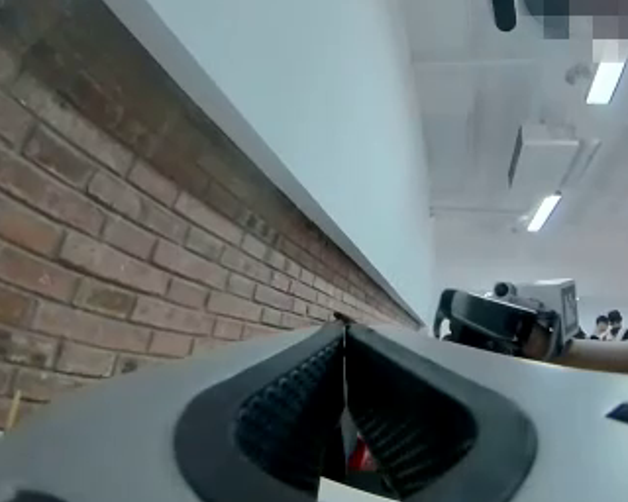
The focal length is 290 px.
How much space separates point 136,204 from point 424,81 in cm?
266.1

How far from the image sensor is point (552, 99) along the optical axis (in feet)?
6.439

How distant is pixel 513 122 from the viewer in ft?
7.882

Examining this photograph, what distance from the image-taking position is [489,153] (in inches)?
116.08

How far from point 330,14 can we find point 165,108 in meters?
0.640

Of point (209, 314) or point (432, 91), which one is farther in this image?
point (432, 91)

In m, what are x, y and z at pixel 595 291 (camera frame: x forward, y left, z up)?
(3.905, -4.704, -0.961)

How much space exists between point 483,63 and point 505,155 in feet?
4.464

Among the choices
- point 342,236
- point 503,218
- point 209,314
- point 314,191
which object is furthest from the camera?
point 503,218

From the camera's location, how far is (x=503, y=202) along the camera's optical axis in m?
3.785

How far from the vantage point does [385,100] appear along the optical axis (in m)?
1.430

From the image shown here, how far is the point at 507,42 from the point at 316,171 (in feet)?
7.127

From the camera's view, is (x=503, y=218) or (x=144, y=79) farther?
(x=503, y=218)

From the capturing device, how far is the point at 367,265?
149.9 centimetres

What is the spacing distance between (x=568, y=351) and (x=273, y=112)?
0.663 meters

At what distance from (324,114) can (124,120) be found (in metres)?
0.561

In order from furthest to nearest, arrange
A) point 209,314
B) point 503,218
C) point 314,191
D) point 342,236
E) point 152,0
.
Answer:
point 503,218, point 342,236, point 314,191, point 209,314, point 152,0

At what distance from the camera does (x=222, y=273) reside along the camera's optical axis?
76.9cm

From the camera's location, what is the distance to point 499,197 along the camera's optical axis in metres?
3.692

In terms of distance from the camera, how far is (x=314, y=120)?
0.780 m

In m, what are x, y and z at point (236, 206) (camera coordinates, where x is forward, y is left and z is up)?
(0.774, 0.206, 0.112)

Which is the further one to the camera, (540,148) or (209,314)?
(540,148)

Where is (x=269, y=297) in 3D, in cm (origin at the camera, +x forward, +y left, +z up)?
(97.6, 14.2, -15.0)
